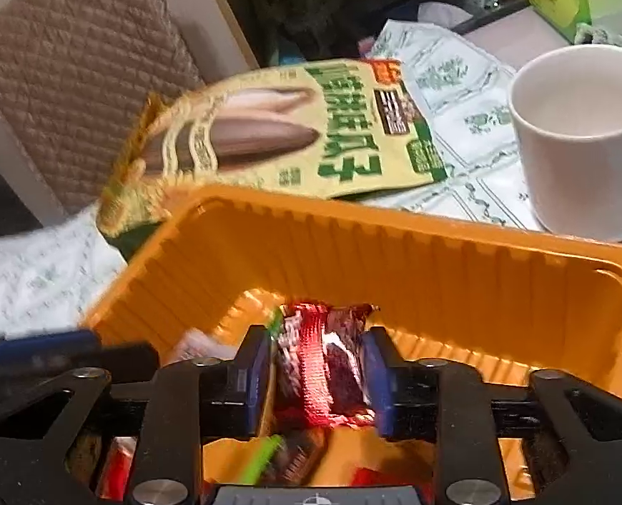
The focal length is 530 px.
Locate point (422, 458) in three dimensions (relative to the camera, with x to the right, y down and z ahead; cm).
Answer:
(5.0, 9.4, 22.7)

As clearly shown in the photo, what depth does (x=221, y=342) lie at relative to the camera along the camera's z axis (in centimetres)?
32.6

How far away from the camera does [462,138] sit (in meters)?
0.369

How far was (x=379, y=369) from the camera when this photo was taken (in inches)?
4.27

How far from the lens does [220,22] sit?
3.880 feet

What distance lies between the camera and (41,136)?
99.5 centimetres

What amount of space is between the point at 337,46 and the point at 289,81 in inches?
30.49

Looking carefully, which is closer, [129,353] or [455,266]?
[129,353]

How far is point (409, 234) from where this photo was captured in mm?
240

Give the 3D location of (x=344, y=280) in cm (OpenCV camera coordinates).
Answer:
(1.8, 1.5, 28.7)

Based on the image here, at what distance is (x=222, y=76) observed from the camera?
1.266 m

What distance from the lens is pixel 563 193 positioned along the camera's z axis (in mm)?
240

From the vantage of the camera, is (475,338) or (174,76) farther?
(174,76)

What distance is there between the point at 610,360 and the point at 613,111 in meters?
0.150

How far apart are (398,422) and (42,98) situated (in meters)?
1.083

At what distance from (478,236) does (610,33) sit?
25.2cm

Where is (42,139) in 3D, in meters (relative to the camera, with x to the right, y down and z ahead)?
(-0.561, -0.226, 1.000)

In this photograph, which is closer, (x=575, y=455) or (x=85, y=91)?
(x=575, y=455)

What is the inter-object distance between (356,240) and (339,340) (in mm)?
129

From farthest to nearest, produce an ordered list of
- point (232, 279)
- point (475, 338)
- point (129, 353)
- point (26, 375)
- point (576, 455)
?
point (232, 279)
point (475, 338)
point (129, 353)
point (26, 375)
point (576, 455)

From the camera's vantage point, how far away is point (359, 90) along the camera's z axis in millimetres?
437

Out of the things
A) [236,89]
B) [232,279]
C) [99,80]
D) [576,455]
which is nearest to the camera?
[576,455]

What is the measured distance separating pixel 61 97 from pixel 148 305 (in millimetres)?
847
